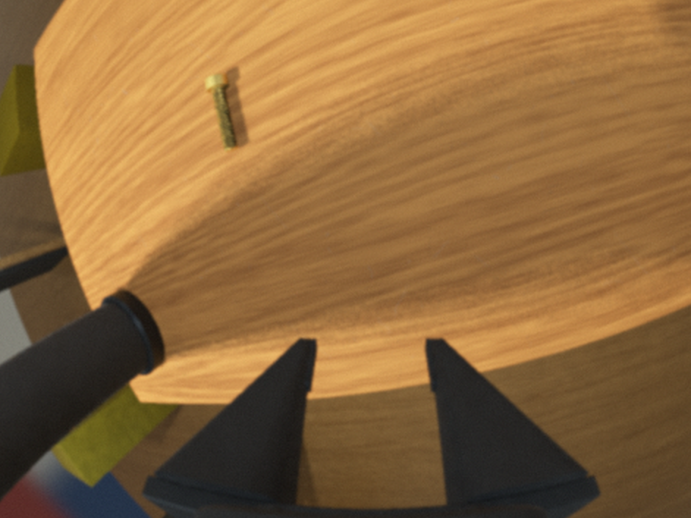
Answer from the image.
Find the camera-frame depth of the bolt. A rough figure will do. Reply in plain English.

The bolt appears at a camera distance of 19 cm.

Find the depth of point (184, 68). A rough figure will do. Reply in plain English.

Point (184, 68) appears at a camera distance of 20 cm.

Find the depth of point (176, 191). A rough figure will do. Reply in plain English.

Point (176, 191) appears at a camera distance of 23 cm.

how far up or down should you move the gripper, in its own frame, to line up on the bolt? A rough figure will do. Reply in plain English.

In the eye-in-hand camera, the up/down gap between the gripper's aim and the bolt is 6 cm up.

